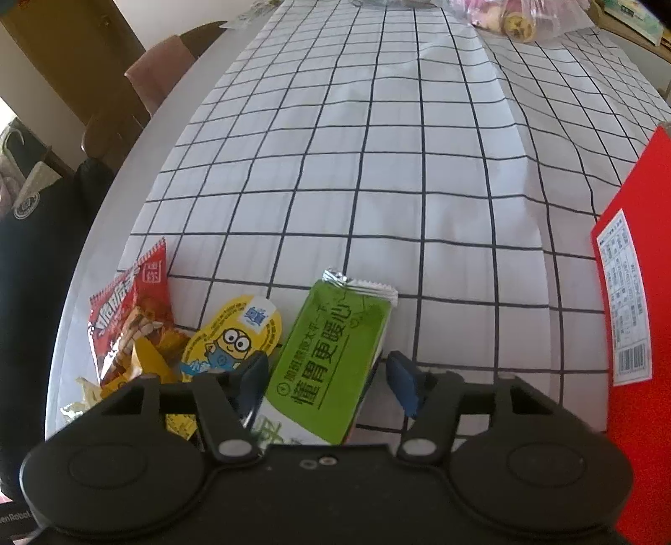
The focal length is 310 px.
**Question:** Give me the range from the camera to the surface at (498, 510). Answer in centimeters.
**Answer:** approx. 3.5 cm

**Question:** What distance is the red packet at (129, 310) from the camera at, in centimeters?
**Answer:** approx. 17.8 cm

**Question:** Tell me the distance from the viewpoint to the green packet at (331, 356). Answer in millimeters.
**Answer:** approx. 135 mm

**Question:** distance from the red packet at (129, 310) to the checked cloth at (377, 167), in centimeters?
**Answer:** approx. 20.3 cm

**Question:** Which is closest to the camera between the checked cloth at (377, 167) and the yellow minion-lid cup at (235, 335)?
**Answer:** the yellow minion-lid cup

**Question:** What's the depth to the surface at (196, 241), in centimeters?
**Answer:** approx. 23.1 cm

